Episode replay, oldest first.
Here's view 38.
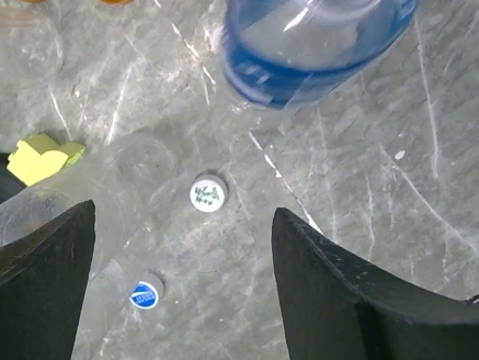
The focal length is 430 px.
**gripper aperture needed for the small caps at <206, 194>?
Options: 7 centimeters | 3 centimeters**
3 centimeters

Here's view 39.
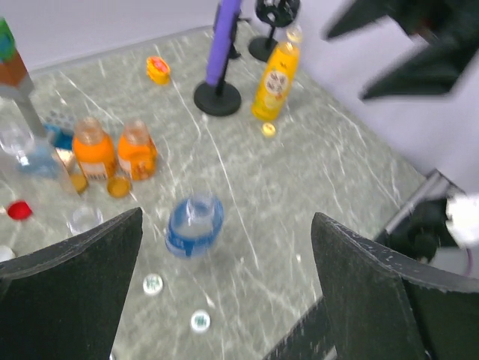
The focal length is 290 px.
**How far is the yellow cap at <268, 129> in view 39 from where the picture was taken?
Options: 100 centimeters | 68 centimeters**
68 centimeters

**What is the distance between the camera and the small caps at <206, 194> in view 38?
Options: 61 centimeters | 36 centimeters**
36 centimeters

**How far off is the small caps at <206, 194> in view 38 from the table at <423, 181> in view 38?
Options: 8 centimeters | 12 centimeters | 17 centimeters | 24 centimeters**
17 centimeters

